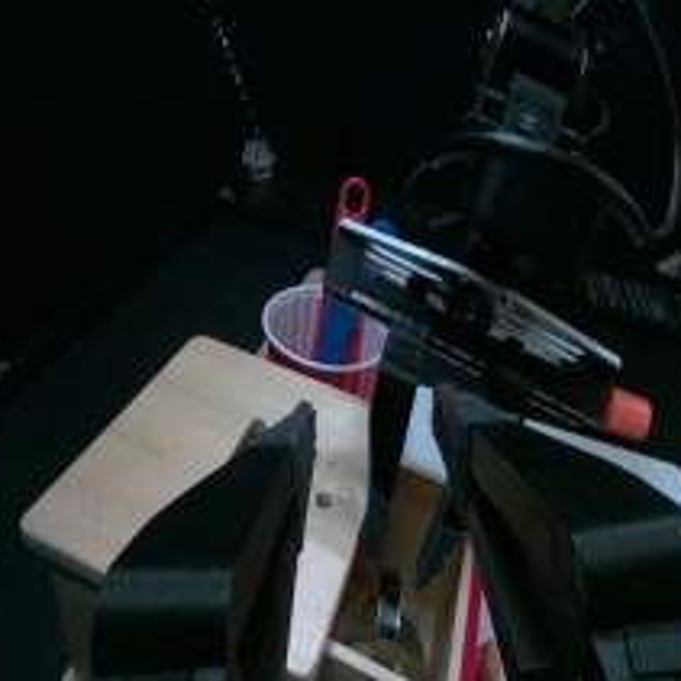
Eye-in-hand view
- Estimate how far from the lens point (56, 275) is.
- ~521 mm
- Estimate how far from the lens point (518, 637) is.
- ~102 mm
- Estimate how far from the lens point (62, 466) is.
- ~412 mm
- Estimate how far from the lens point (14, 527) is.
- ~369 mm
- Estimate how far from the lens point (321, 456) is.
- ~282 mm
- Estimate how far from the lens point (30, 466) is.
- ~410 mm
